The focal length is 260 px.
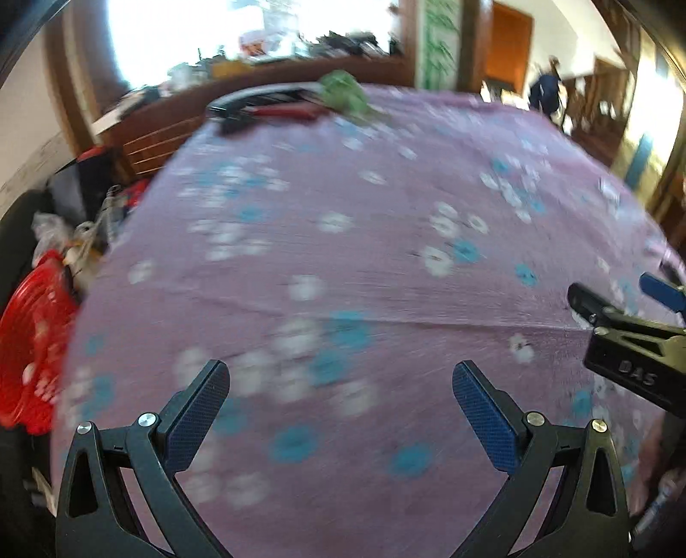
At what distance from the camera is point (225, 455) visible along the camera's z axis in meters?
0.112

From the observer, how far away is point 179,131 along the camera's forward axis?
2.228 ft

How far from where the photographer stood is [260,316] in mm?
164

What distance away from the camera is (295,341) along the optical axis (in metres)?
0.153

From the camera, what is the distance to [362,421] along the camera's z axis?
0.124 meters

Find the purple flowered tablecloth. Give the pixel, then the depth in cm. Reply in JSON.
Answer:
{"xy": [343, 265], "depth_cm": 18.6}

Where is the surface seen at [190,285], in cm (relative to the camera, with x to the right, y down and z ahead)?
(-11.8, 0.0, 18.1)

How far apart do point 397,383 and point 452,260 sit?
10.3cm

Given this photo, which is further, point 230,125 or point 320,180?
point 230,125

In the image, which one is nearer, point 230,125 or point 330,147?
point 330,147

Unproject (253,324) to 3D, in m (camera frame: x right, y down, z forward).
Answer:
(-0.056, 0.025, 0.160)

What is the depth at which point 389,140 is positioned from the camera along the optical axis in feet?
1.043

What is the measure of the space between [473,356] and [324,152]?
281 millimetres

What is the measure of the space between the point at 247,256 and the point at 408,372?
0.144 metres

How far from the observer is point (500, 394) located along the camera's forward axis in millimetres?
75

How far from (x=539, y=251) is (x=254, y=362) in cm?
24.8

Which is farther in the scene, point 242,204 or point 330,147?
point 330,147

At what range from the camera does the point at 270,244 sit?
0.203m

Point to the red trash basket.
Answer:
[30,342]
